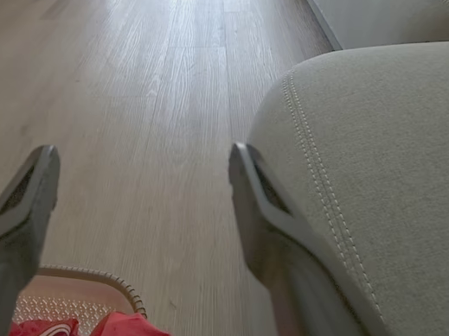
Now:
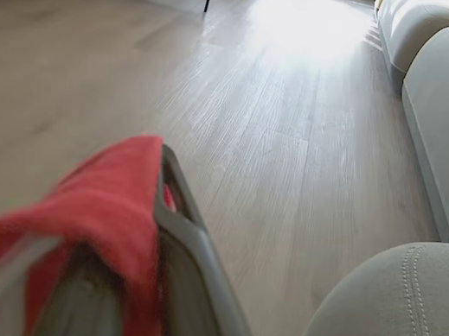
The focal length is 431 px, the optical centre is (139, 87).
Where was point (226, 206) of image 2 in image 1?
[166, 119]
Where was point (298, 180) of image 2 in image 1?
[223, 78]
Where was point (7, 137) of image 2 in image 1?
out of view
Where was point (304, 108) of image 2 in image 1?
[216, 18]
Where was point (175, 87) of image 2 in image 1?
[94, 40]
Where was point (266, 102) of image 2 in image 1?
[181, 24]
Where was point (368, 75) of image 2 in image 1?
out of view
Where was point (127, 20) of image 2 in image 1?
out of view
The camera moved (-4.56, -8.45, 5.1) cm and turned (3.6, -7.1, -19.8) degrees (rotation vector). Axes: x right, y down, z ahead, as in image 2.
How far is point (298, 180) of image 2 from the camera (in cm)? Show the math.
Match in image 1: (223, 78)
Lens distortion: small
With the camera's turn undone = (223, 78) rotated by (-3.6, 7.1, 19.8) degrees = (273, 144)
Disparity in y = 144 - 180 = -36 px
Pixels from centre = 144 - 87 = 57 px
Depth = (focal length · move down - pixels from centre · move ahead) / disparity = (431 · (-8.45) - 57 · 5.1) / (-36) = (-3641.95 - 290.7) / (-36) = -3932.65 / (-36) = 109.2 cm
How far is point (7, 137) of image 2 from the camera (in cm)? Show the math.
Match in image 1: out of view, so can't triangulate
Depth by eye ≈ 106.9 cm
